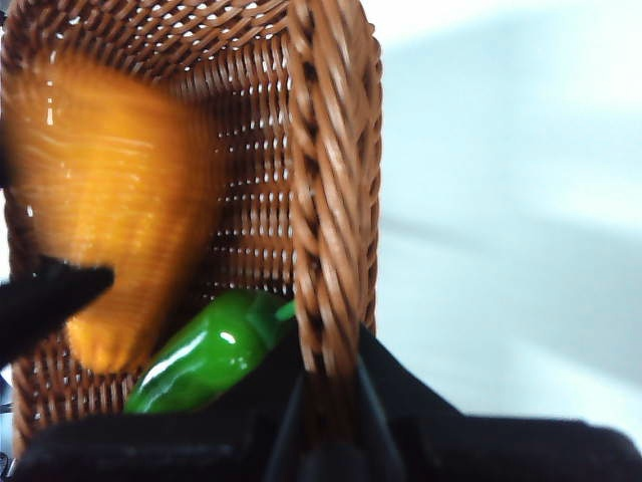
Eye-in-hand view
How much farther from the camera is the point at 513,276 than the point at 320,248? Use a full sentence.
With the point at 320,248 set to zero depth, the point at 513,276 sits at 152 millimeters.

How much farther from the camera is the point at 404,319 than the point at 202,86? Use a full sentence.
With the point at 202,86 set to zero depth, the point at 404,319 sits at 67 millimeters.

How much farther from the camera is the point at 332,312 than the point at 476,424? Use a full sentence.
With the point at 476,424 set to zero depth, the point at 332,312 sits at 42 millimeters.

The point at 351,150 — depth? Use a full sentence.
The distance from the camera to the point at 351,150 is 101 millimeters.

